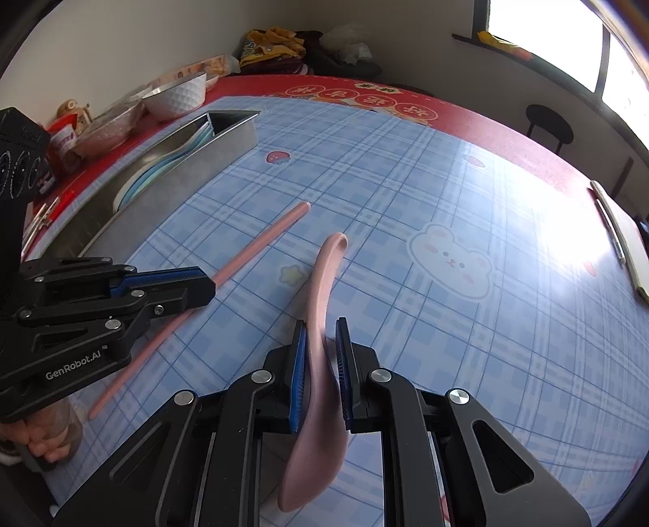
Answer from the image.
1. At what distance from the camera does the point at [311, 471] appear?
84 millimeters.
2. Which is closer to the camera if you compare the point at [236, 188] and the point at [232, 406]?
The point at [232, 406].
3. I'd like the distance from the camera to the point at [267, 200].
195 millimeters.
